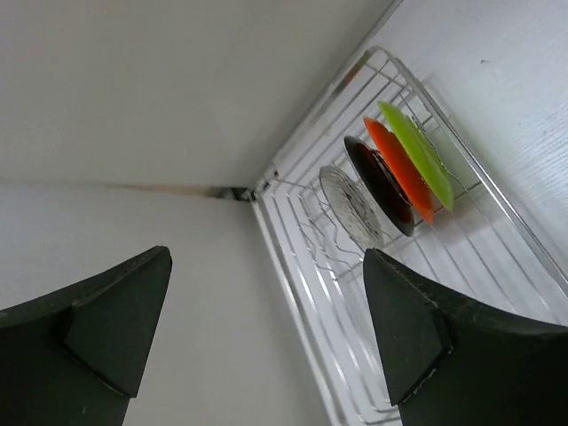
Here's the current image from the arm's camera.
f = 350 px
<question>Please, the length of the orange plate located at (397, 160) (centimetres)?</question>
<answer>Around 12.8 cm.</answer>
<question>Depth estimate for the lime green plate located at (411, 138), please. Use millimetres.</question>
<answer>Around 348 mm.</answer>
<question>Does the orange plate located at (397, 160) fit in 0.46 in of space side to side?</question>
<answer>No.</answer>
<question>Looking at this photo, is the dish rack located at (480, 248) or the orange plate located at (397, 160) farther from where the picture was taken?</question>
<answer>The dish rack.</answer>
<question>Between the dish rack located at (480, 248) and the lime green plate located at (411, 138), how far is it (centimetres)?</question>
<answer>Around 17.8 cm.</answer>
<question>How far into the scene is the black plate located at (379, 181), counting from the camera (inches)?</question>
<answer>Around 15.0 in.</answer>
